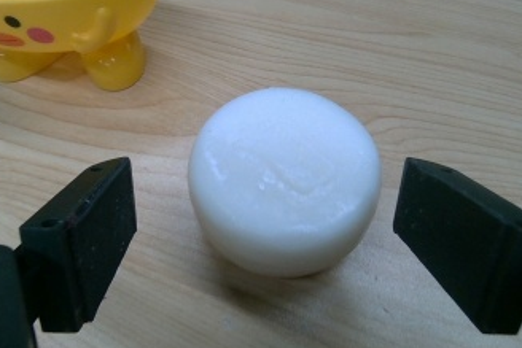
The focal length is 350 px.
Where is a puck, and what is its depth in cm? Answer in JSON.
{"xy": [285, 177], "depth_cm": 10.7}
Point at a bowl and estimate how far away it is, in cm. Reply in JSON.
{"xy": [35, 10], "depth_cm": 13.2}
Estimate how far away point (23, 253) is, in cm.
6.3
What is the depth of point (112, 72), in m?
0.173
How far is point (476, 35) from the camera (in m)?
0.193
